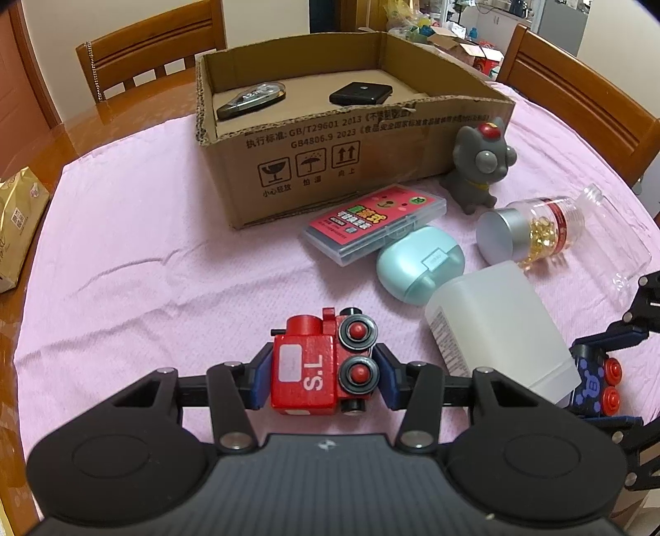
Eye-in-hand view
i need the depth for the cardboard box at (355, 165)
roughly 20.1 cm

Please tell me whether the red toy train at (314, 371) or the spot at (534, 175) is farther from the camera.
the spot at (534, 175)

Find the depth of the spot at (280, 371).
roughly 13.3 cm

Of the spot at (161, 353) and the spot at (483, 372), which sits deeper in the scene?
the spot at (161, 353)

